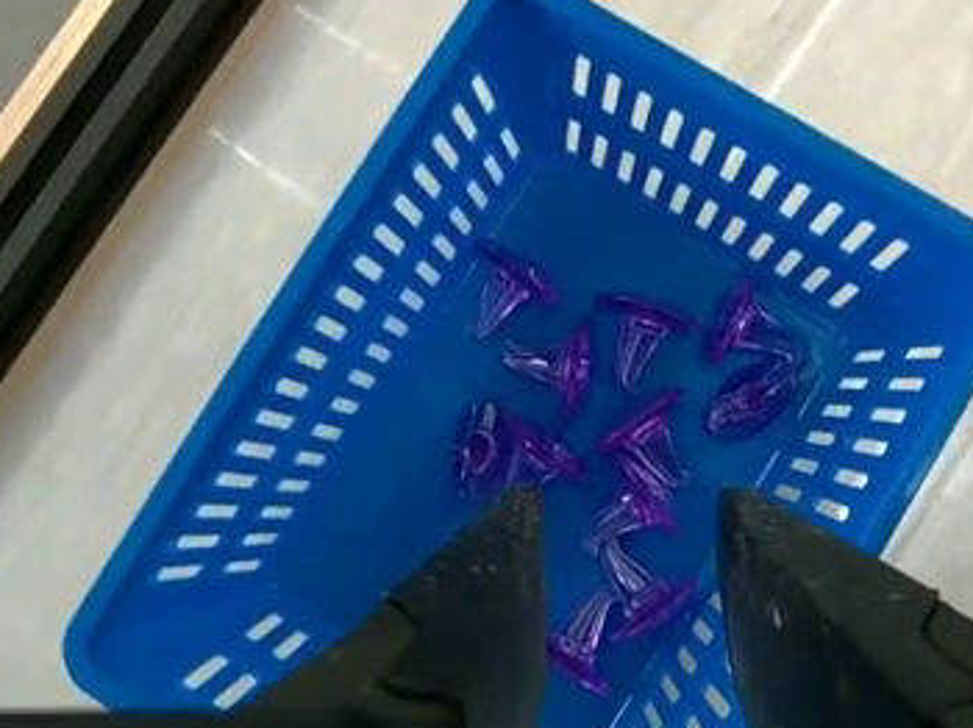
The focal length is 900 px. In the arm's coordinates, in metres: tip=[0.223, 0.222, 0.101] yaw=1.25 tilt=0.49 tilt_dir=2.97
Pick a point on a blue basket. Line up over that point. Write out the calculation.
Blue basket: at (574, 148)
Where the gripper would land: (634, 510)
Error right in the picture ≈ -0.013 m
Error up in the picture ≈ 0.083 m
Picture right, in the arm's axes = (cos(yaw), sin(yaw)) = (cos(1.25), sin(1.25)) = (0.315, 0.949)
Picture up, in the arm's axes = (-sin(yaw), cos(yaw)) = (-0.949, 0.315)
Move = error right * picture right + error up * picture up = -0.013 * (0.315, 0.949) + 0.083 * (-0.949, 0.315) = (-0.083, 0.014) m
Target = tip + move = (0.223, 0.222) + (-0.083, 0.014) = (0.140, 0.236) m
Distance to move = sqrt((-0.083)^2 + 0.014^2) = 0.084 m
Lined up already (within 0.02 m)? 0.084 >= 0.02, so no
